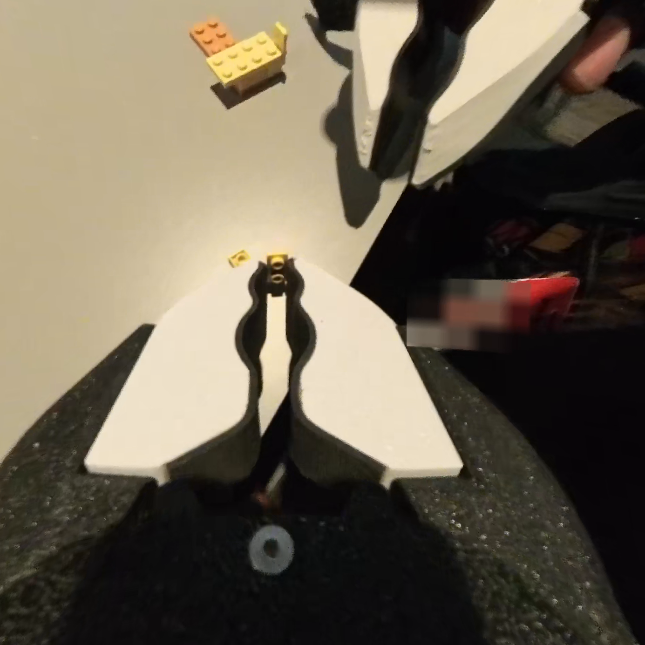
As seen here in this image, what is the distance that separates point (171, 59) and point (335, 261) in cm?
13.2

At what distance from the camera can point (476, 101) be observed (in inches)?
4.31

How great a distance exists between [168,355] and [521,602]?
0.233 ft

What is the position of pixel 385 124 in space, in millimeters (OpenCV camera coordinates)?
(20, -69, 127)

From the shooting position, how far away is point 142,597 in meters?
0.045

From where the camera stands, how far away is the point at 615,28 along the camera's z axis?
0.113 meters

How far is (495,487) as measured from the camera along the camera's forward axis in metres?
0.067

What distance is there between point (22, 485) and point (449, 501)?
0.222 ft

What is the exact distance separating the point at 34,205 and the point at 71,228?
0.80 inches

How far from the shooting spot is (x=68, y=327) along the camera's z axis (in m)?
0.135

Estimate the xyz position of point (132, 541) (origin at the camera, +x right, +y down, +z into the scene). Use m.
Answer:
(-0.026, 0.029, 0.049)

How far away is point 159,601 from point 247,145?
167 mm

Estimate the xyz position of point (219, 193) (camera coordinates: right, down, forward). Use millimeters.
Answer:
(-47, -58, 157)

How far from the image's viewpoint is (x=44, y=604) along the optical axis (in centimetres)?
4.3

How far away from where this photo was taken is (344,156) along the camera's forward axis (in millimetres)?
171

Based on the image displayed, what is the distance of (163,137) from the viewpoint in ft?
0.521

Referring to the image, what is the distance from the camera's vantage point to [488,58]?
10.6 cm

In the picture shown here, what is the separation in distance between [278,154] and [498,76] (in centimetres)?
9.2
